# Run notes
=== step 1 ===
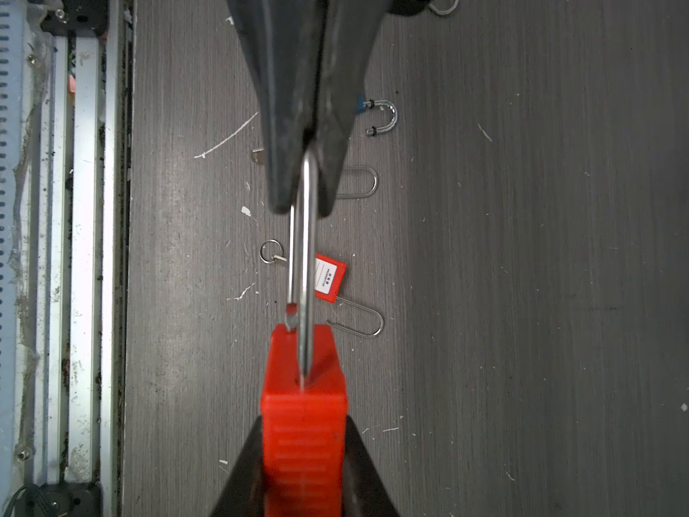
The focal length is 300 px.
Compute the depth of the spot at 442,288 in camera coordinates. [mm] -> 331mm
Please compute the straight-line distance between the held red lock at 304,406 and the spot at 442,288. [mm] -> 287mm
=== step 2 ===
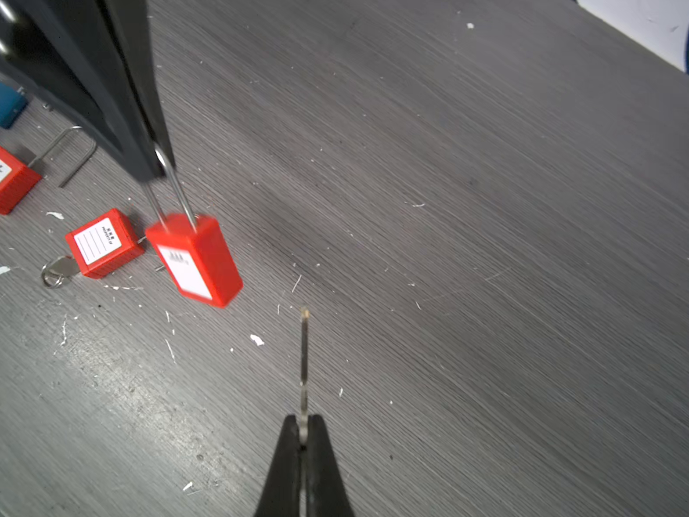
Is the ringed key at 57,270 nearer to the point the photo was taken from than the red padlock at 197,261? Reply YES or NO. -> NO
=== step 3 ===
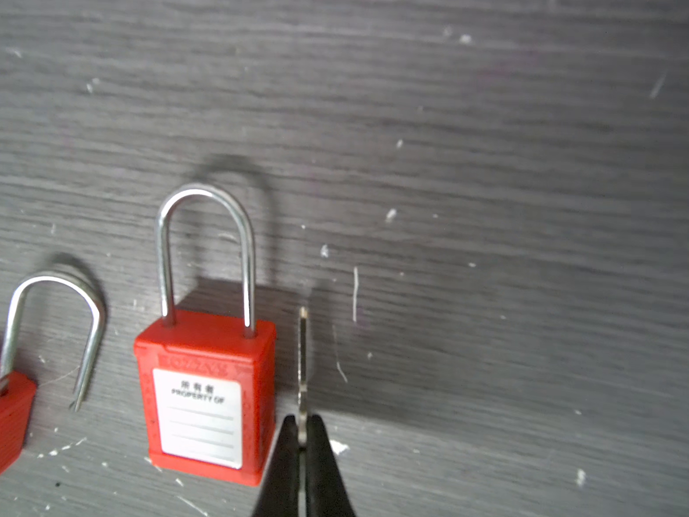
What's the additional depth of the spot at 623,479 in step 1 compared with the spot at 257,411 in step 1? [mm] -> 77mm
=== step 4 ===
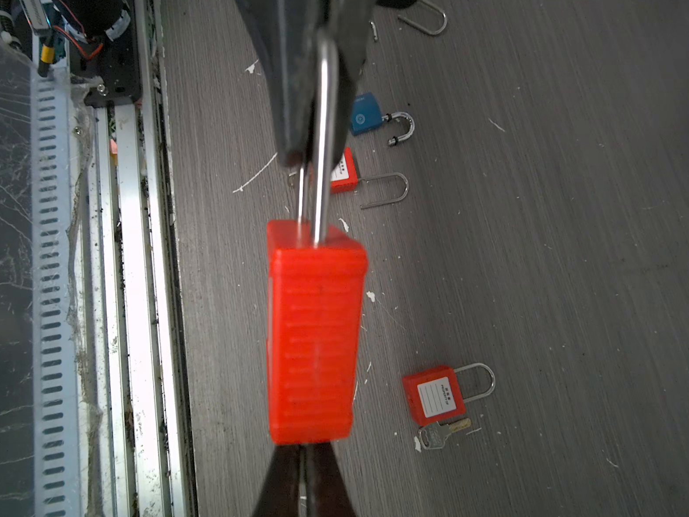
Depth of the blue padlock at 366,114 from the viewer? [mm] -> 333mm
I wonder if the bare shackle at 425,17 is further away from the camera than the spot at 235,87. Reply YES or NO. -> YES
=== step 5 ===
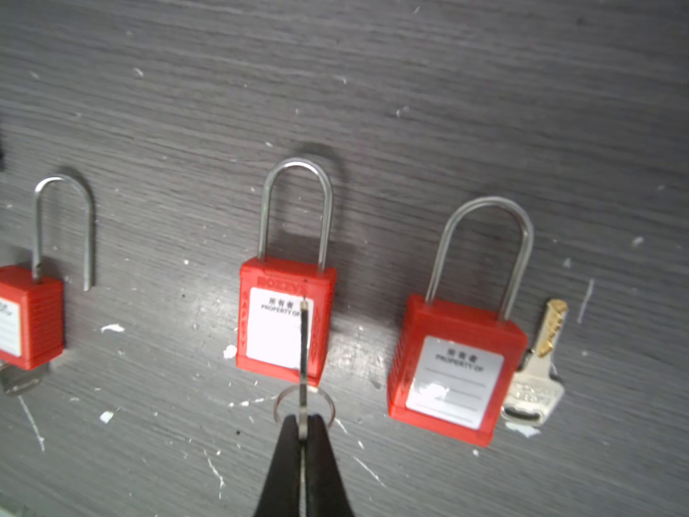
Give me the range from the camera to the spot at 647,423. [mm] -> 133mm
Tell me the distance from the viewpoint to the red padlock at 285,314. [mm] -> 118mm
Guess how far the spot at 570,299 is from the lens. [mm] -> 127mm
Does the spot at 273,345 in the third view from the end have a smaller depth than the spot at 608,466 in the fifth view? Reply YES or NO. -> YES
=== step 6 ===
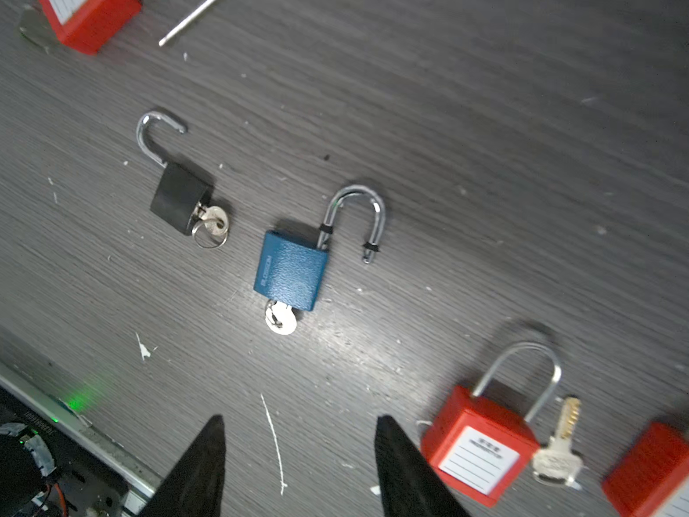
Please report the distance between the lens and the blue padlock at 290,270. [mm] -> 160mm
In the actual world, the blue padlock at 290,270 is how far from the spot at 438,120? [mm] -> 102mm
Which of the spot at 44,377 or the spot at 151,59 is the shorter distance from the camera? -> the spot at 151,59
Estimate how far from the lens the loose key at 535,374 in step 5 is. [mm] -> 131mm
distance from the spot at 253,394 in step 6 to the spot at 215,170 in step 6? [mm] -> 142mm
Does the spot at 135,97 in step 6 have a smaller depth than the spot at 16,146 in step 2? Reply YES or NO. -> YES
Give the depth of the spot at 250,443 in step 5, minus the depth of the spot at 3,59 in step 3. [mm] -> 82mm
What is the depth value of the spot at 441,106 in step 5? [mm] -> 117mm
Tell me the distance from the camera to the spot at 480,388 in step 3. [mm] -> 100mm
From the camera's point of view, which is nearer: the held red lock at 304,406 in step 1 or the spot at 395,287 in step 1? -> the held red lock at 304,406 in step 1
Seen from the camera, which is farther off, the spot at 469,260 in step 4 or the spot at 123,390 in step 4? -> the spot at 469,260 in step 4
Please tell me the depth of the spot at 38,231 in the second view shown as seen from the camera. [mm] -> 230mm
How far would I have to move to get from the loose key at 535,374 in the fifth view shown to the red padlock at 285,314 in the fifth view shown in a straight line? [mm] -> 104mm
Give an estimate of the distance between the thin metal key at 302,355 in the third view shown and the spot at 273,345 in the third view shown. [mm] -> 10mm
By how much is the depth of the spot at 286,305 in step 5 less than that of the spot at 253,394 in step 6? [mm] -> 81mm
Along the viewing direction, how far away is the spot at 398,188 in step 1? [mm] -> 326mm
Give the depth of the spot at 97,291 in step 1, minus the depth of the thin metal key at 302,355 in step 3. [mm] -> 169mm
